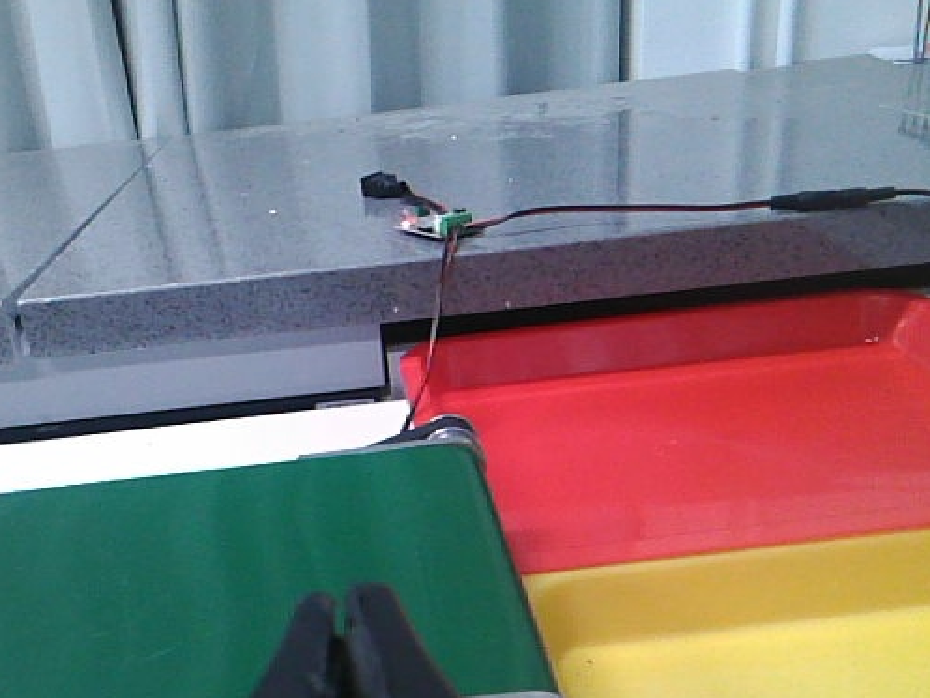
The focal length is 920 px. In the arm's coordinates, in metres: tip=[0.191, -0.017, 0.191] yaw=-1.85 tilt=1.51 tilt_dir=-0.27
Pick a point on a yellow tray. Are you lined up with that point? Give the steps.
Yellow tray: pixel (755, 689)
Spot straight below the gripper: below the image
Offset right in the image ≈ 0.133 m
Offset up in the image ≈ 0.179 m
Image right, in the arm's axes = (cos(yaw), sin(yaw)) = (cos(-1.85), sin(-1.85)) = (-0.276, -0.961)
Image up, in the arm's axes = (-sin(yaw), cos(yaw)) = (0.961, -0.276)
Move = offset right × image right + offset up × image up = 0.133 × (-0.276, -0.961) + 0.179 × (0.961, -0.276) = (0.135, -0.177) m
Goal = tip + move = (0.191, -0.017) + (0.135, -0.177) = (0.326, -0.194) m
Length of the move = √(0.135² + (-0.177)²) = 0.223 m
Lined up (within 0.02 m)? 0.223 ≥ 0.02, so no
